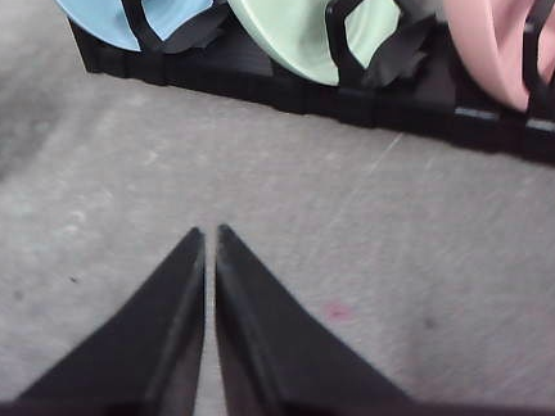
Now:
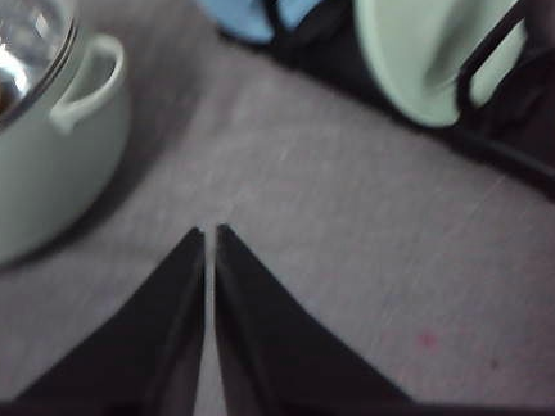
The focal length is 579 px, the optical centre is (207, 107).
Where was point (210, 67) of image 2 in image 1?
[72, 95]
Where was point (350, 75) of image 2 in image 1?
[226, 69]
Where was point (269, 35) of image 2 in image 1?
[137, 45]
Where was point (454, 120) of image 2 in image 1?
[336, 78]
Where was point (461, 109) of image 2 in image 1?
[340, 59]
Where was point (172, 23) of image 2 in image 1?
[35, 68]
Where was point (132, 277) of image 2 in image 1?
out of view
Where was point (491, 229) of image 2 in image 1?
[396, 184]
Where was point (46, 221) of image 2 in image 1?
out of view
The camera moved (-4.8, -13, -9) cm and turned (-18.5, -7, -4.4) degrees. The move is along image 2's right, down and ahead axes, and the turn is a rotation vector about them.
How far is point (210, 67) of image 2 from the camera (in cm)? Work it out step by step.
In image 1: (72, 95)
Lens distortion: small
Without the rotation = (72, 95) rotated by (18.5, 7, 4.4) degrees = (148, -106)
Shift in y = -106 - 67 = -173 px
Pixels from centre = -106 - 107 = -213 px
Depth = (focal length · move down - pixels from centre · move ahead) / shift = (579 · (-13) - (-213) · (-9)) / (-173) = (-7527 - 1917) / (-173) = -9444 / (-173) = 54.6 cm
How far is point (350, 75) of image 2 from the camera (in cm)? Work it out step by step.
In image 1: (226, 69)
Lens distortion: small
Without the rotation = (226, 69) rotated by (18.5, 7, 4.4) degrees = (313, -127)
Shift in y = -127 - 75 = -202 px
Pixels from centre = -127 - 107 = -234 px
Depth = (focal length · move down - pixels from centre · move ahead) / shift = (579 · (-13) - (-234) · (-9)) / (-202) = (-7527 - 2106) / (-202) = -9633 / (-202) = 47.7 cm
